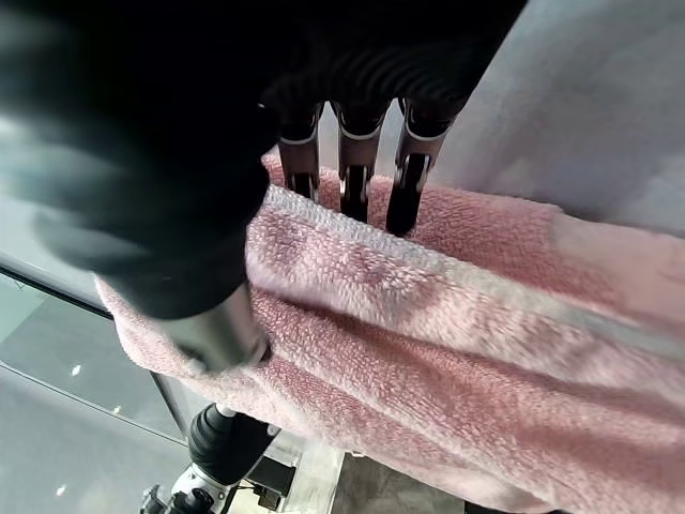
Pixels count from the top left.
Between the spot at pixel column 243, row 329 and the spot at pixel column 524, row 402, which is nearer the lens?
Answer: the spot at pixel column 243, row 329
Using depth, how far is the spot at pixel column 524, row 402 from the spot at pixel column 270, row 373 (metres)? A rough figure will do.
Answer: roughly 0.12 m
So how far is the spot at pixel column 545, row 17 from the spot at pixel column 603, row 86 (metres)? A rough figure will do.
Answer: roughly 0.04 m
